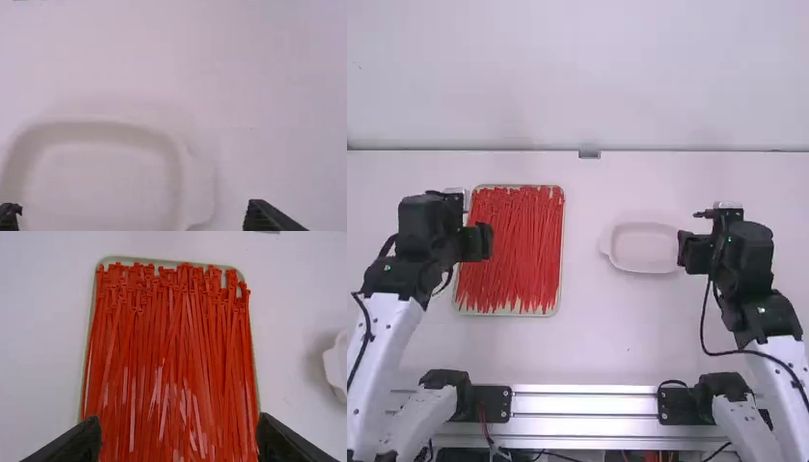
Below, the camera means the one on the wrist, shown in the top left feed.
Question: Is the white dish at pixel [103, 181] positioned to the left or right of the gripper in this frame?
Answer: Left

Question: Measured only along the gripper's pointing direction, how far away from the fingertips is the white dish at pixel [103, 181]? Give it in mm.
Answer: 196 millimetres

